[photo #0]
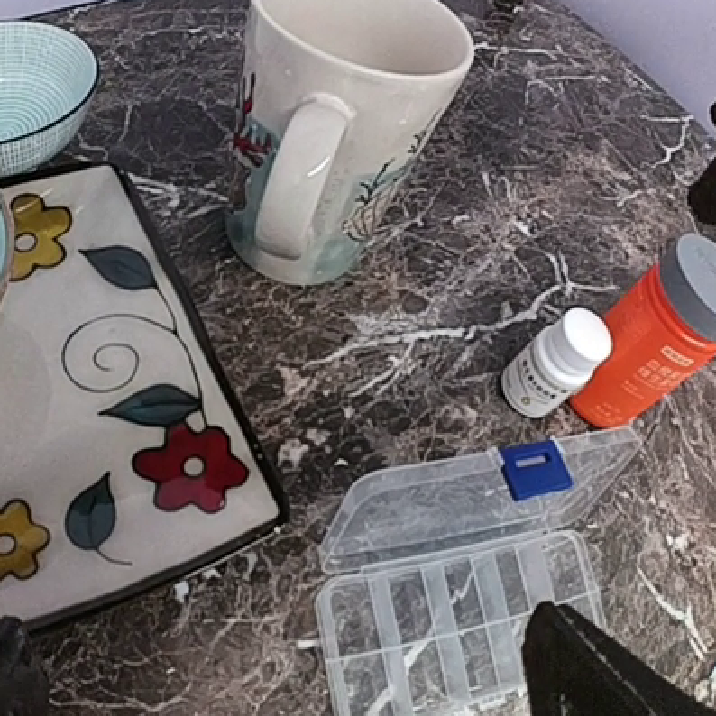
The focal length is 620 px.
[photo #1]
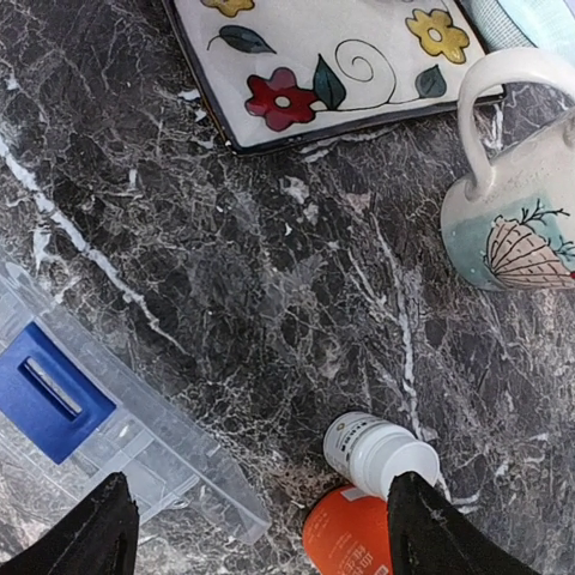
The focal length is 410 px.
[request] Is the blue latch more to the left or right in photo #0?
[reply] right
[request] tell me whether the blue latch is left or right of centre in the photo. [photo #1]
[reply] left
